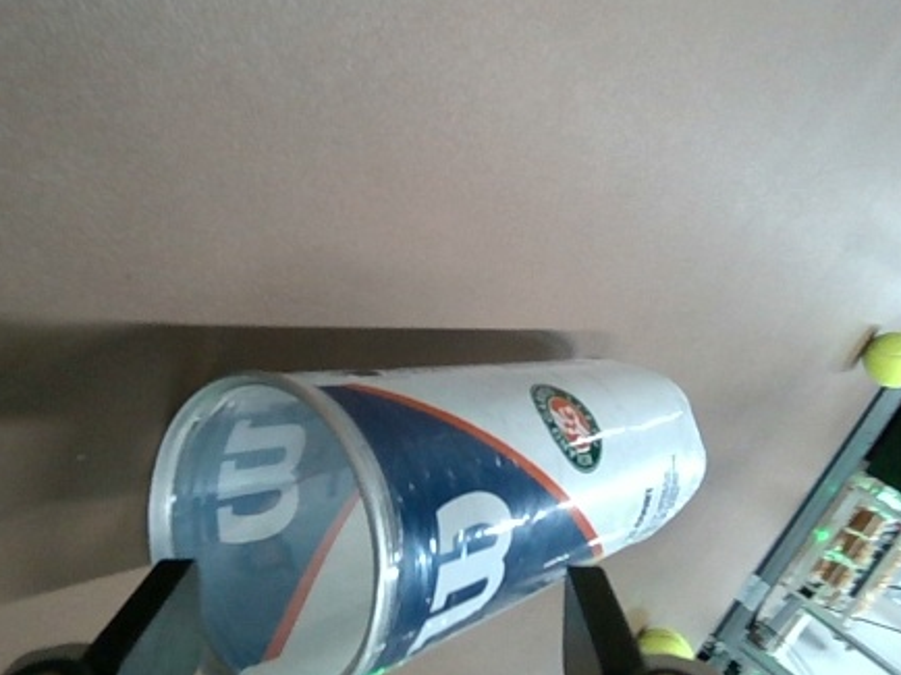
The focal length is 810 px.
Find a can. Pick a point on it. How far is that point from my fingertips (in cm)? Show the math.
Where the fingertips would meet: at (381, 624), depth ≈ 16.4 cm
Can: at (437, 489), depth ≈ 16.7 cm
Ahead = object depth − fingertip depth = 16.7 − 16.4 = 0.3 cm
Right of the fingertips ≈ 1.1 cm
Down from the fingertips ≈ -2.7 cm
Distance = √(ahead² + right² + down²) = √(0.3² + 1.1² + (-2.7)²) = 2.9 cm
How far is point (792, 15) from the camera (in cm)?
33.6
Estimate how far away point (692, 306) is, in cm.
43.1
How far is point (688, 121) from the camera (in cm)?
31.6
